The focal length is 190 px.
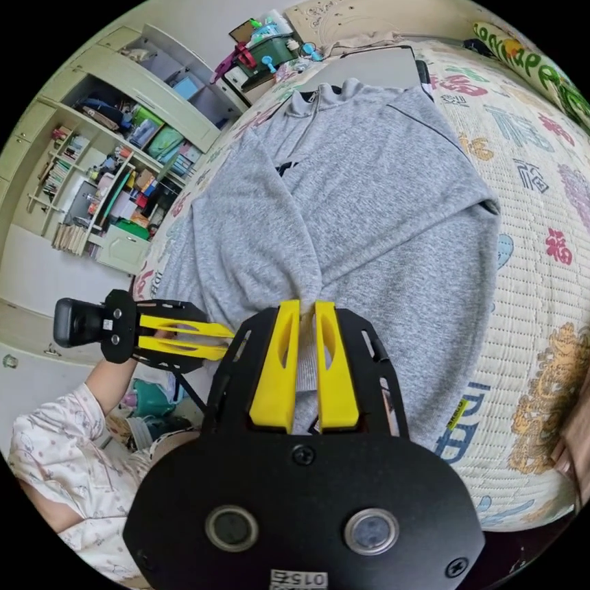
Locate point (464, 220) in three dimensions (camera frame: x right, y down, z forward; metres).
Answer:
(0.245, -0.115, 0.206)

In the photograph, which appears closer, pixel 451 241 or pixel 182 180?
pixel 451 241

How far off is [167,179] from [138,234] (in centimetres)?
98.2

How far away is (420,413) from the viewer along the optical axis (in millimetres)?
168

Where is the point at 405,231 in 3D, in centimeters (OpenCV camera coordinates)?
(14.7, -8.8, 23.0)

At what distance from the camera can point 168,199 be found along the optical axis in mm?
2474

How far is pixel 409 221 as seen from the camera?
0.760 feet

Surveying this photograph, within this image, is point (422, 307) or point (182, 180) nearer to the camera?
point (422, 307)

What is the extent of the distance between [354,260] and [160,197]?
3.475 metres

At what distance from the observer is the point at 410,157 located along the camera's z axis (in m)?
0.256

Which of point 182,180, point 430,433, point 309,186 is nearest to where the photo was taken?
point 430,433

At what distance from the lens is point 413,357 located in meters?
0.194

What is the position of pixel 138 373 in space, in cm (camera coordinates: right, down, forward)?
(-103.0, 48.2, 95.8)

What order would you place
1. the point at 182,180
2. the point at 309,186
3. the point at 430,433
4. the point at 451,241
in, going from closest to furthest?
the point at 430,433, the point at 451,241, the point at 309,186, the point at 182,180

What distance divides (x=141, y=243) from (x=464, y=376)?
3.554m

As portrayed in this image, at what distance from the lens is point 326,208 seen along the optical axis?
0.308m

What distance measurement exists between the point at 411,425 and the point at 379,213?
0.948ft

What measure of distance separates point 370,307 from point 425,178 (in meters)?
0.230

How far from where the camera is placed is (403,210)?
241 millimetres

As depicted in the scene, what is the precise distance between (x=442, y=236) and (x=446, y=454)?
29.0cm

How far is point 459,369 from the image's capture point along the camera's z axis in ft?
0.532

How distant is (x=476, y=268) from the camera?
0.184 metres

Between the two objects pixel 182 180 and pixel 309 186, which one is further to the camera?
pixel 182 180
